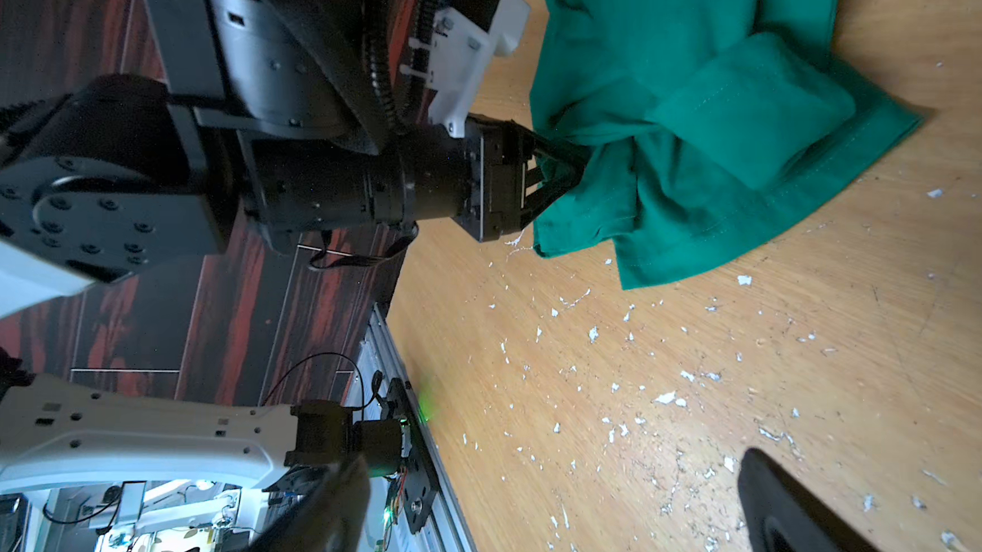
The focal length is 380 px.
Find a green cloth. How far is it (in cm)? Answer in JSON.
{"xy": [694, 87], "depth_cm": 20.0}
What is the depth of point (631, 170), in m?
0.26
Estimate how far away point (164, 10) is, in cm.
13.8
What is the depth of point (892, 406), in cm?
15.2
